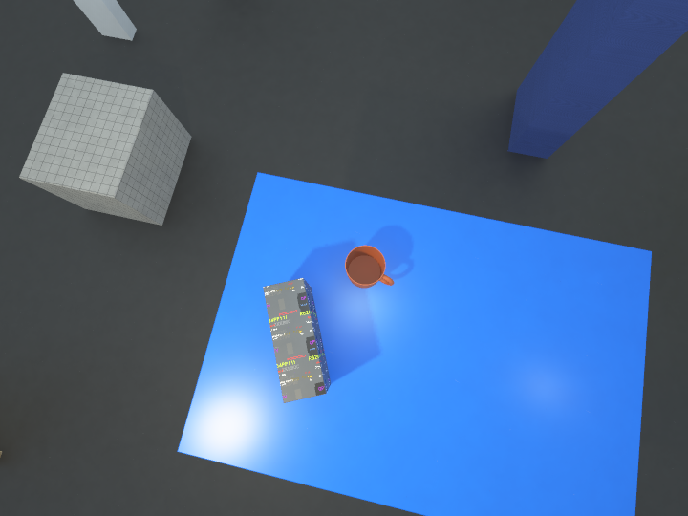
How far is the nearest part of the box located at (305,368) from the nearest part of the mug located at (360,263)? roughly 8.7 centimetres
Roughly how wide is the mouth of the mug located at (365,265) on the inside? roughly 8.4 centimetres
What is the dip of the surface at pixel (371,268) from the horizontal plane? roughly 0 degrees
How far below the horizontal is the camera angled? roughly 78 degrees
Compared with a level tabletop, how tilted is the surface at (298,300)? roughly 0 degrees
